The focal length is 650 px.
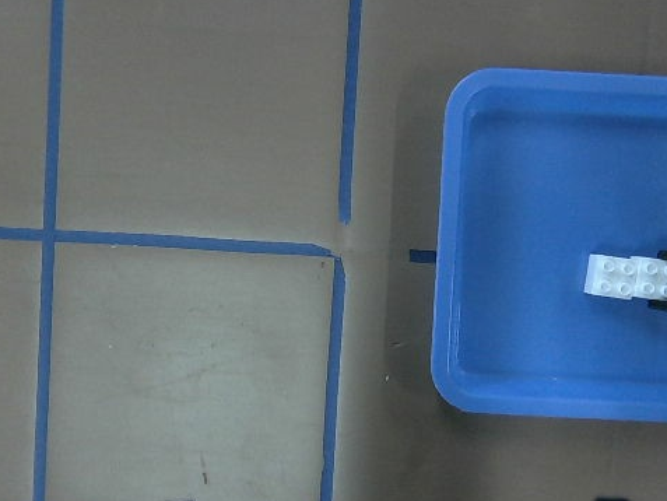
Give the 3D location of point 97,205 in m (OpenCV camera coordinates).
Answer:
(-0.193, -0.037, 0.536)

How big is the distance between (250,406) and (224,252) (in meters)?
0.129

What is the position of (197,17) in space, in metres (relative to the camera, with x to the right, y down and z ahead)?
(-0.109, -0.187, 0.532)

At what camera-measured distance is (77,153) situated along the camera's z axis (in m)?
0.536

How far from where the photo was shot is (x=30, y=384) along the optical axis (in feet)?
1.769

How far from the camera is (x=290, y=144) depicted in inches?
20.92

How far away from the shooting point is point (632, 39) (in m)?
0.523

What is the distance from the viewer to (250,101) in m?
0.532

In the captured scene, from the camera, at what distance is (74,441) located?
0.539 m

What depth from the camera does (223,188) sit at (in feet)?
1.750

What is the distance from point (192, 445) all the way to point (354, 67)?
0.338 metres

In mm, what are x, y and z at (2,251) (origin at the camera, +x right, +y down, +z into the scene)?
(-272, 1, 538)

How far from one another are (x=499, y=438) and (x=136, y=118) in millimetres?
398

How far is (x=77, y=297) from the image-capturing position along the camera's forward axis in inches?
21.15

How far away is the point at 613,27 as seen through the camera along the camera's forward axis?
524 mm

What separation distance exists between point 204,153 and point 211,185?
27 millimetres

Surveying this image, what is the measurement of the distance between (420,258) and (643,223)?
0.604ft

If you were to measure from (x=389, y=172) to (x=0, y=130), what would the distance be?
12.52 inches
